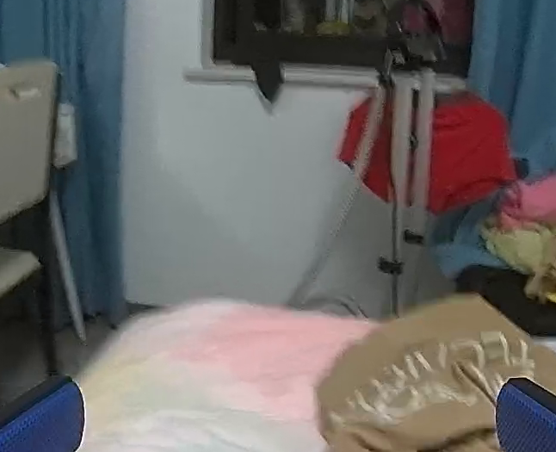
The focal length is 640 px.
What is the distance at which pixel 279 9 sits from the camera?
1896mm

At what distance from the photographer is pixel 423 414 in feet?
1.90

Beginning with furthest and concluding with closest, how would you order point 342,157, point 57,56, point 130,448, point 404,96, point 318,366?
point 57,56 → point 342,157 → point 404,96 → point 318,366 → point 130,448

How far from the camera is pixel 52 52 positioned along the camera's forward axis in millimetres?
1850

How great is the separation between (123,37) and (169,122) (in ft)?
1.00

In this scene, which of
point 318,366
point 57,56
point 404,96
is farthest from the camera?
point 57,56

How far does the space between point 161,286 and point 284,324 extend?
1335 mm

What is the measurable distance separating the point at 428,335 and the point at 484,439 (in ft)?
0.55

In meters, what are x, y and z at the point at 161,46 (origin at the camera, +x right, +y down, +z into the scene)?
(-0.358, -0.548, 1.894)

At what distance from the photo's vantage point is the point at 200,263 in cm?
205.2

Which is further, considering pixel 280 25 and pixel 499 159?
pixel 280 25

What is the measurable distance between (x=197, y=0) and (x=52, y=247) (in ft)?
2.81

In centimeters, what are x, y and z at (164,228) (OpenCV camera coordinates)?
(-36.5, 0.8, 205.1)

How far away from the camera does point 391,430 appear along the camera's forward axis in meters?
0.57

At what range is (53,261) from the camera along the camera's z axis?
1.88 metres

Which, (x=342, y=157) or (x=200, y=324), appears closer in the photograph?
(x=200, y=324)

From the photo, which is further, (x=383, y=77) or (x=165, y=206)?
(x=165, y=206)

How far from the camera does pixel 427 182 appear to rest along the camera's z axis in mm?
1449

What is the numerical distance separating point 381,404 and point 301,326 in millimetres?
232

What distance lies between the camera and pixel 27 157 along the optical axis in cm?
143.6

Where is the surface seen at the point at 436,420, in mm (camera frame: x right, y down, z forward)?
(148, 182, 567)

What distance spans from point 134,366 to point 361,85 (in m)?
1.24

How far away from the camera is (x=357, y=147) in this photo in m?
1.50
